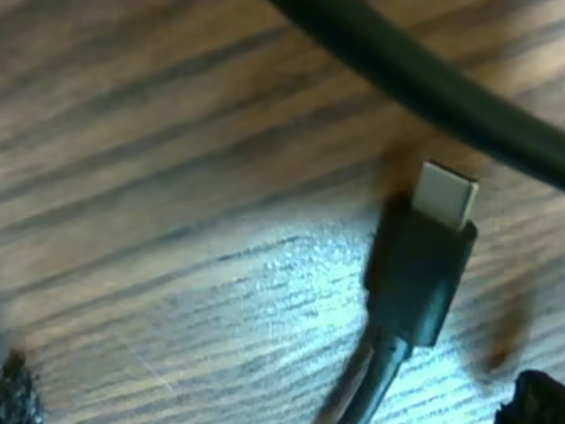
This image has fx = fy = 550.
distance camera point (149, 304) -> ~9.1 cm
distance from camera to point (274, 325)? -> ~9.4 cm
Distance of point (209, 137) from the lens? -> ~7.5 cm
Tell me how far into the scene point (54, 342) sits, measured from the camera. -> ~9.4 cm
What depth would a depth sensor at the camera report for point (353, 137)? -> ~7.6 cm
